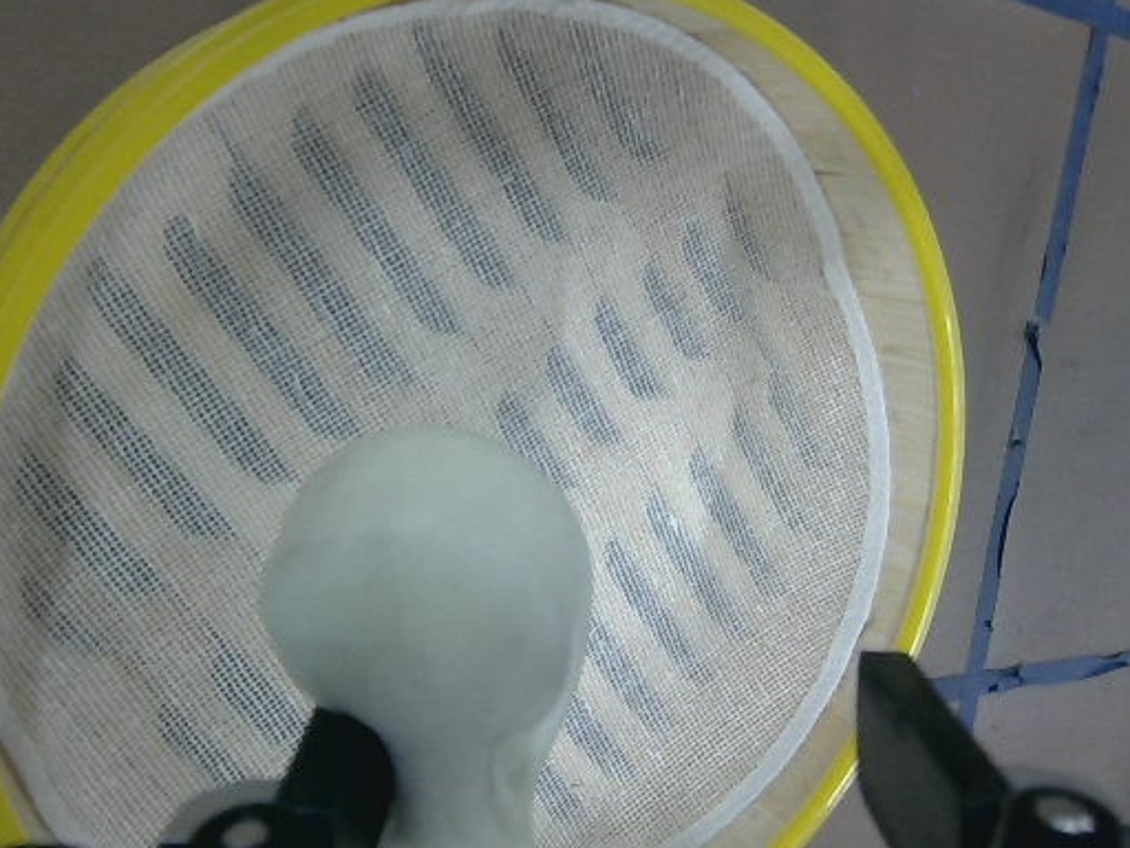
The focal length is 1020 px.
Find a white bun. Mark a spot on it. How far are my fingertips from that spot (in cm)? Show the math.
Where the fingertips would meet: pixel (617, 704), depth ≈ 16.0 cm
White bun: pixel (435, 632), depth ≈ 16.8 cm
Ahead = object depth - fingertip depth = 16.8 - 16.0 = 0.8 cm
Right of the fingertips ≈ -2.9 cm
Down from the fingertips ≈ -0.9 cm
Total distance = √(ahead² + right² + down²) = √(0.8² + (-2.9)² + (-0.9)²) = 3.1 cm
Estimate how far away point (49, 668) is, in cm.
19.8
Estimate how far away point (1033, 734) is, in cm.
38.9
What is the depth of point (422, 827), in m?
0.163
